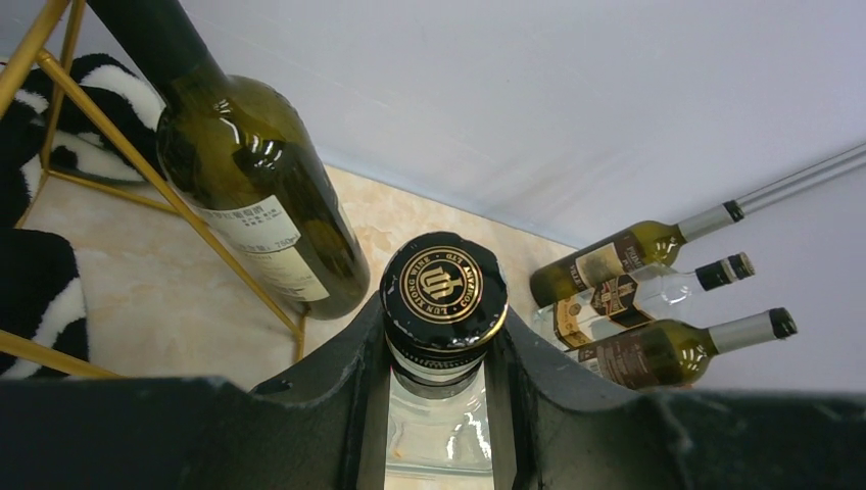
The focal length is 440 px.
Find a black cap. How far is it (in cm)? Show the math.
Location: (443, 291)
Opposite edges: (411, 360), (471, 241)
Apparent size = √((471 - 411)² + (360 - 241)²) = 133 px
True size ≈ 3.2 cm
Distance from the camera = focal length · true size / apparent size = 440 · 3.2 / 133 = 10.6 cm
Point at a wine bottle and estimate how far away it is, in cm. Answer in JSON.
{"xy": [239, 158], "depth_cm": 21.1}
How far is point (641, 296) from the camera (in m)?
0.533
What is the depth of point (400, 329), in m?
0.099
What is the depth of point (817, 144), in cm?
73.4
